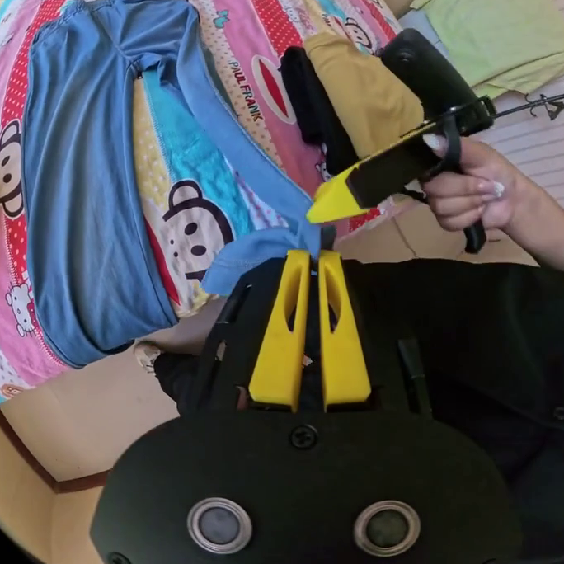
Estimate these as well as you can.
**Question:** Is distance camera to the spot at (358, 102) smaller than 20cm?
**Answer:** No

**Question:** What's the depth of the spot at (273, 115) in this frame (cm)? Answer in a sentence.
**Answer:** From where the picture was taken, the spot at (273, 115) is about 47.6cm away.

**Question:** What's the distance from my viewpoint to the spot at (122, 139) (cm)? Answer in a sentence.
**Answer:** Seen from the camera, the spot at (122, 139) lies at a depth of 33.4cm.

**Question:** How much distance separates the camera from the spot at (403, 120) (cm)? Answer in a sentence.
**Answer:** The spot at (403, 120) lies at roughly 41.2cm from the camera.

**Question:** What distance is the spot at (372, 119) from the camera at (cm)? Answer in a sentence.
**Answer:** In this image, the depth of the spot at (372, 119) is roughly 39.8cm.

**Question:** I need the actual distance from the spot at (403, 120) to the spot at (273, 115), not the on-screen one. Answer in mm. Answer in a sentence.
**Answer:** The segment joining the spot at (403, 120) and the spot at (273, 115) has a length of 319mm.

